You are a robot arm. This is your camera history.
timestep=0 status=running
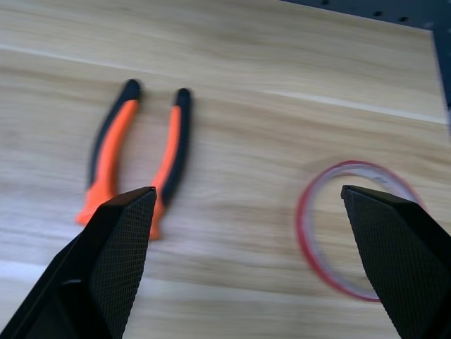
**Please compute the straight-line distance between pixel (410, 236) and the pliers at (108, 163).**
14.5 centimetres.

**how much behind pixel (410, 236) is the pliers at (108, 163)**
9.2 centimetres.

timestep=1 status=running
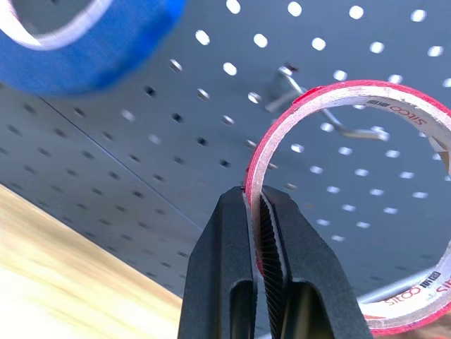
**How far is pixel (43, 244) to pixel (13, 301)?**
4.6 centimetres.

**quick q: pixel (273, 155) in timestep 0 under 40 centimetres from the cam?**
Yes.

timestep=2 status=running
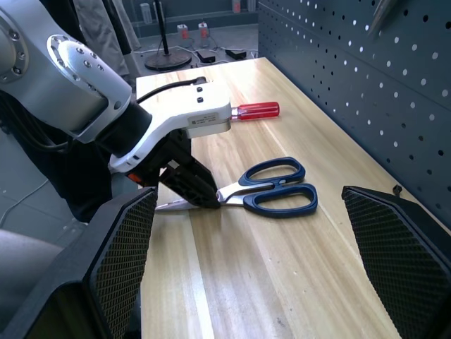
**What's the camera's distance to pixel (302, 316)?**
21.7 centimetres.

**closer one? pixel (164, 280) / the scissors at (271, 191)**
Pixel (164, 280).

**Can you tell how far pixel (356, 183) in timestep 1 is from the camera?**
19.2 centimetres.

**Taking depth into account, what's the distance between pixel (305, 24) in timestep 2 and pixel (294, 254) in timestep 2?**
36.5 centimetres.

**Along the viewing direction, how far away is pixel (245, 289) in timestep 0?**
16.4 centimetres.

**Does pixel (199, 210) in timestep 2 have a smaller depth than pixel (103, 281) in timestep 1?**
No.

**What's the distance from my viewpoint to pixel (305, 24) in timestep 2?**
44.0 centimetres.

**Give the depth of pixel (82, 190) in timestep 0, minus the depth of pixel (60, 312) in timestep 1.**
-5.0 centimetres.

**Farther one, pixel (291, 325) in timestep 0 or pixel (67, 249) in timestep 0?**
Pixel (291, 325) in timestep 0.

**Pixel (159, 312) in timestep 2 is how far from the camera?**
22.7 centimetres.

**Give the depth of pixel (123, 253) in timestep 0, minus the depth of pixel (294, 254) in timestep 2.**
-18.5 centimetres.

